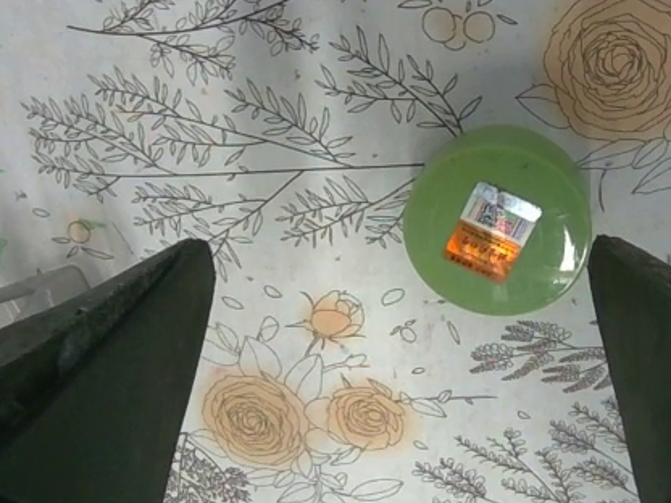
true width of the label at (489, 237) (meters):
0.018
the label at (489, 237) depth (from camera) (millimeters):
183
